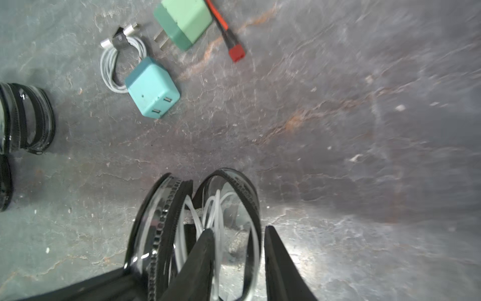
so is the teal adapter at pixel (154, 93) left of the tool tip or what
Yep.
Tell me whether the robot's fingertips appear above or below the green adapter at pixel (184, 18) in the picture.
Below.
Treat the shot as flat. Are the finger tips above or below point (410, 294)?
Above.
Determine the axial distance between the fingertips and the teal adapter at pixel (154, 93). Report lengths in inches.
4.3
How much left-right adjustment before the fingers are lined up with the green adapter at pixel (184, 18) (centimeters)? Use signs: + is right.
-5.1
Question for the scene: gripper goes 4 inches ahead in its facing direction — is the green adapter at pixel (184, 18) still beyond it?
Yep.
